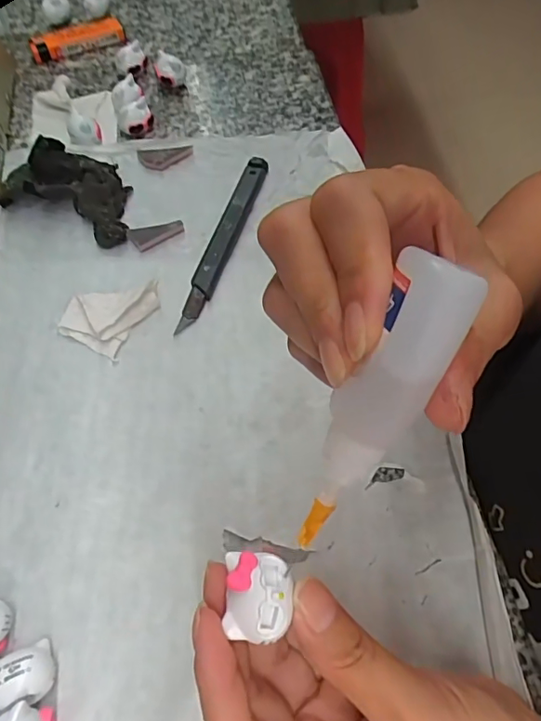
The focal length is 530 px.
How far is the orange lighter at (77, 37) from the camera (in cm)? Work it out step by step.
Edges: (30, 51), (123, 26)
True size across the line of sight ≈ 7.9 cm
Apparent size = √((123 - 30)² + (51 - 26)²) = 96 px
Distance = focal length · true size / apparent size = 530 · 7.9 / 96 = 43.6 cm
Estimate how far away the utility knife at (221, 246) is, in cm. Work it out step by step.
Edges: (261, 158), (179, 333)
True size across the line of sight ≈ 12.4 cm
Apparent size = √((261 - 179)² + (333 - 158)²) = 193 px
Distance = focal length · true size / apparent size = 530 · 12.4 / 193 = 34.1 cm
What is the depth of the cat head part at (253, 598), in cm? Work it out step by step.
Edges: (257, 552), (257, 645)
True size across the line of sight ≈ 2.8 cm
Apparent size = 645 - 552 = 93 px
Distance = focal length · true size / apparent size = 530 · 2.8 / 93 = 16.0 cm
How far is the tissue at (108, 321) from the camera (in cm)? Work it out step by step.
Edges: (155, 281), (96, 352)
True size across the line of sight ≈ 5.4 cm
Apparent size = √((155 - 96)² + (352 - 281)²) = 92 px
Distance = focal length · true size / apparent size = 530 · 5.4 / 92 = 31.1 cm
